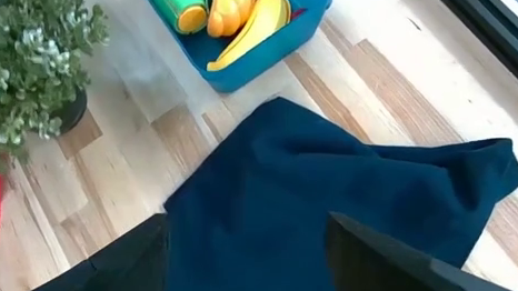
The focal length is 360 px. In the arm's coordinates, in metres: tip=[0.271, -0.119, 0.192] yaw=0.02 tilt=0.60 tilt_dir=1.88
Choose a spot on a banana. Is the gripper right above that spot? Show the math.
Banana: at (255, 27)
Spot straight below the gripper: (275, 238)
Offset right in the picture ≈ -0.010 m
Offset up in the picture ≈ 0.176 m
Picture right, in the arm's axes = (cos(yaw), sin(yaw)) = (cos(0.02), sin(0.02)) = (1.000, 0.020)
Picture up, in the arm's axes = (-sin(yaw), cos(yaw)) = (-0.020, 1.000)
Move = offset right × picture right + offset up × picture up = -0.010 × (1.000, 0.020) + 0.176 × (-0.020, 1.000) = (-0.014, 0.176) m
Target = tip + move = (0.271, -0.119) + (-0.014, 0.176) = (0.257, 0.057) m
Length of the move = √((-0.014)² + 0.176²) = 0.177 m
Lined up (within 0.02 m)? 0.177 ≥ 0.02, so no
